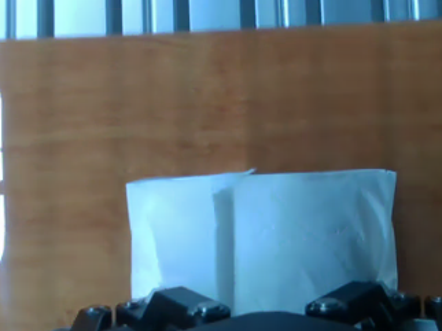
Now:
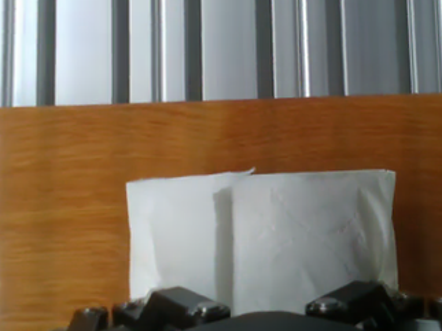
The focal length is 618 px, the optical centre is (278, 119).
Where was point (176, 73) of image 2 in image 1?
[165, 0]
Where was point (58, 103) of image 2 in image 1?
[57, 32]
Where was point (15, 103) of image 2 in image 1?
[18, 31]
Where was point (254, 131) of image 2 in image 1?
[238, 56]
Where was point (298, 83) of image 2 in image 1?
[278, 12]
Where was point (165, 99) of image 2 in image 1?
[155, 26]
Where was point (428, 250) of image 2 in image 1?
[402, 161]
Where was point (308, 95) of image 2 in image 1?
[287, 23]
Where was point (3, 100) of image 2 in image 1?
[7, 34]
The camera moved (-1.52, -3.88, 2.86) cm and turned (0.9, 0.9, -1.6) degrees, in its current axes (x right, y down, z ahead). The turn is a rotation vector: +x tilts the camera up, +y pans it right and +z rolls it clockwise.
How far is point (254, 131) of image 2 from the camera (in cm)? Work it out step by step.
Same point in image 1: (238, 56)
Lens distortion: small
Corrected for the turn = (238, 56) rotated by (-0.9, -0.9, 1.6) degrees = (230, 65)
Disparity in y = 65 - 131 = -66 px
Pixels from centre = 65 - 119 = -54 px
Depth = (focal length * move down - pixels from centre * move ahead) / disparity = (618 * (-3.88) - (-54) * 2.86) / (-66) = (-2397.84 - (-154.44)) / (-66) = -2243.4 / (-66) = 34.0 cm
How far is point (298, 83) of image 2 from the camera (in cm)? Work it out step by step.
Same point in image 1: (278, 12)
Lens distortion: small
Corrected for the turn = (278, 12) rotated by (-0.9, -0.9, 1.6) degrees = (271, 22)
Disparity in y = 22 - 83 = -61 px
Pixels from centre = 22 - 119 = -97 px
Depth = (focal length * move down - pixels from centre * move ahead) / disparity = (618 * (-3.88) - (-97) * 2.86) / (-61) = (-2397.84 - (-277.42)) / (-61) = -2120.42 / (-61) = 34.8 cm
